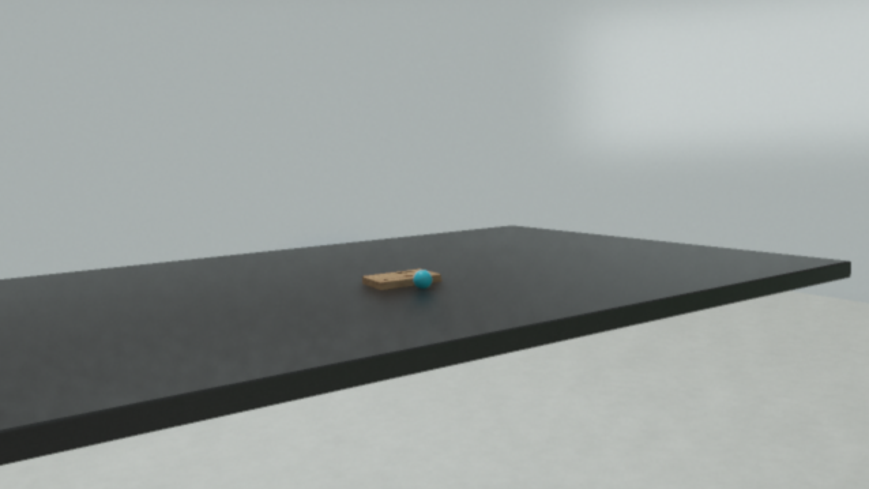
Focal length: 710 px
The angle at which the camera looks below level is 7°.
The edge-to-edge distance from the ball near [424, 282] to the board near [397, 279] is 2.1 cm.
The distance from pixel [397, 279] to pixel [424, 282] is 5.7 cm.
